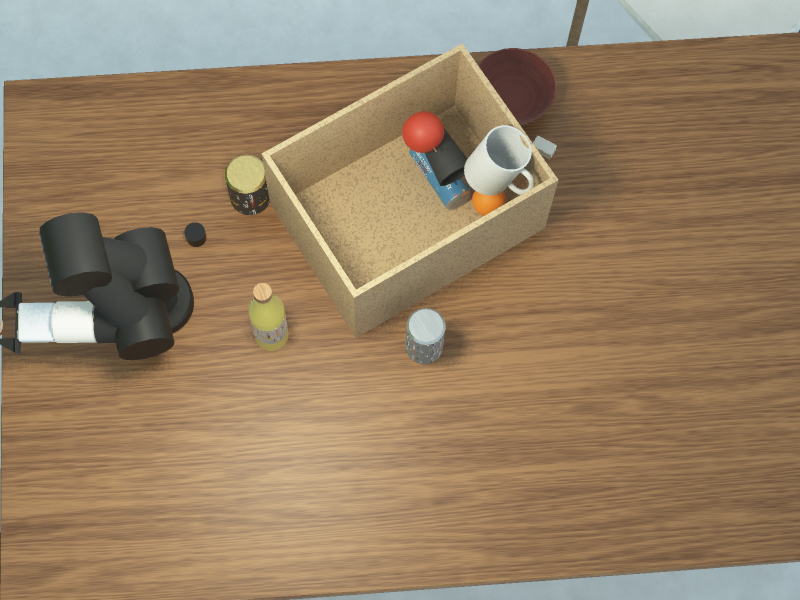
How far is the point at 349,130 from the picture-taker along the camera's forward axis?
2690 mm

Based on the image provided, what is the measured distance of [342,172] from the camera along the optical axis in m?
2.820

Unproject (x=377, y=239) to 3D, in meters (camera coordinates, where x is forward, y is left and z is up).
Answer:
(2.778, 0.041, 0.109)

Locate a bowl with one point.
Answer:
[521,82]

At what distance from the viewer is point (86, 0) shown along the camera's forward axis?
3.965 metres

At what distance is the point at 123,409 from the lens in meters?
2.673

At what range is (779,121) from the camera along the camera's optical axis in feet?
9.411

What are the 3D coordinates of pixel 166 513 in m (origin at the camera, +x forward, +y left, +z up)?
(2.615, 0.396, -0.362)

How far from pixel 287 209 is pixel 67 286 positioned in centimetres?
43.3

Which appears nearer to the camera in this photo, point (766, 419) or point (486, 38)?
point (766, 419)

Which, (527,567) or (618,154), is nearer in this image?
(527,567)

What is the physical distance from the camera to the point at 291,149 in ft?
8.599

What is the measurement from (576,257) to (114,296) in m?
0.836

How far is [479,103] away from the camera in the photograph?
2.722 metres

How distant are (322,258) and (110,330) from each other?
37.0 cm

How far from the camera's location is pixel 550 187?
2.597 m

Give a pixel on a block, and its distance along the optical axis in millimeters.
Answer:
(544,147), 2822 millimeters

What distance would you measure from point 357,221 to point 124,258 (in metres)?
0.492

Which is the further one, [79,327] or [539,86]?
[539,86]
